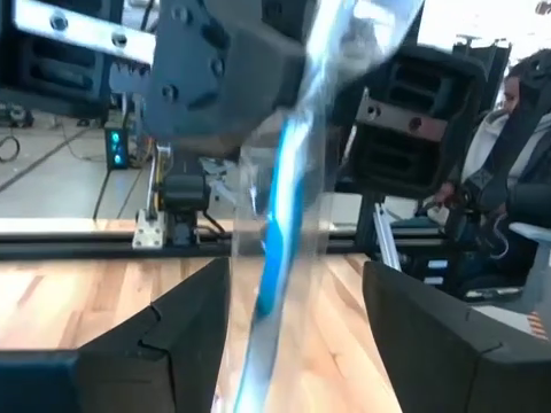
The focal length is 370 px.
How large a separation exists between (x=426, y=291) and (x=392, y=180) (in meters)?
0.10

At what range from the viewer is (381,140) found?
0.550 ft

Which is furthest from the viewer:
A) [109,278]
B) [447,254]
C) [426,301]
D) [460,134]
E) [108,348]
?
[447,254]

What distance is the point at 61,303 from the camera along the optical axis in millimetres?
497

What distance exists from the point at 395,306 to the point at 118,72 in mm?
128

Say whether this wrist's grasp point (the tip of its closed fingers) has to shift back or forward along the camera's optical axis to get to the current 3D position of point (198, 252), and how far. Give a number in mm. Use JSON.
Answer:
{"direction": "forward", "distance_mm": 539}

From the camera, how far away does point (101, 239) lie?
0.63 m

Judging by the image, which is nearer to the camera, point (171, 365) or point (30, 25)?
point (171, 365)

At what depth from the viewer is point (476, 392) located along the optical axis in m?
0.06

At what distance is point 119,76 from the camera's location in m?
0.14

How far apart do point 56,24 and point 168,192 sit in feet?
1.55

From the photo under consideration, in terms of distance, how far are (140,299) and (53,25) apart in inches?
18.23

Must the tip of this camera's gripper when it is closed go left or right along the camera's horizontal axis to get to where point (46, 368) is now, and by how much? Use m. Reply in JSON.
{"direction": "left", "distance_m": 0.028}

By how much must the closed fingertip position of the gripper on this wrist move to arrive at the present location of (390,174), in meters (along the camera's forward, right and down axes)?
(0.062, 0.046, -0.034)

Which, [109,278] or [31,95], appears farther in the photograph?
[109,278]

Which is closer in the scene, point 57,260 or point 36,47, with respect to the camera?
point 36,47

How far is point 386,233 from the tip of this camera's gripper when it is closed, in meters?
0.62

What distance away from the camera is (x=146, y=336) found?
6.1 cm

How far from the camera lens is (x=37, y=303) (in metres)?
0.49

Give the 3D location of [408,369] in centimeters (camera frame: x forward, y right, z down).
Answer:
(8.1, 2.9, 3.5)

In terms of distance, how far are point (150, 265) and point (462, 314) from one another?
60.2 cm

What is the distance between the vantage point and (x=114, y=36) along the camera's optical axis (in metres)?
0.13

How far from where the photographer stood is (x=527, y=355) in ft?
0.19

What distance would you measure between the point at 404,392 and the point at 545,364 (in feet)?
0.14

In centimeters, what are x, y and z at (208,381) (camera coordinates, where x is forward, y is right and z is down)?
(8.1, -1.5, 3.9)

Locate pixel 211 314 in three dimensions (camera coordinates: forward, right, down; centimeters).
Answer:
(8.1, -1.4, 2.4)

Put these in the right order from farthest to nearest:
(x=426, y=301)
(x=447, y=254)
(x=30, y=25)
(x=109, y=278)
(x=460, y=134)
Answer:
(x=447, y=254)
(x=109, y=278)
(x=460, y=134)
(x=30, y=25)
(x=426, y=301)
